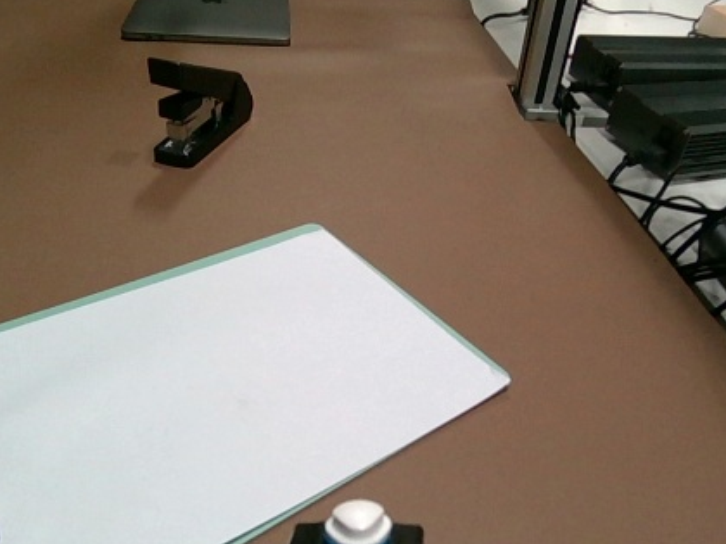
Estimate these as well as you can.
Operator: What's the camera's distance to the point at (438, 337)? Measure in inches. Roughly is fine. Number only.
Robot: 17
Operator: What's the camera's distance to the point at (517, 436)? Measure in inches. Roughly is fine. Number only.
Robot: 15
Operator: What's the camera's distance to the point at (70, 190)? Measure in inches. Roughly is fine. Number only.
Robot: 22
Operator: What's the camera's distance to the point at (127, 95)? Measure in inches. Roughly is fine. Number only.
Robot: 29
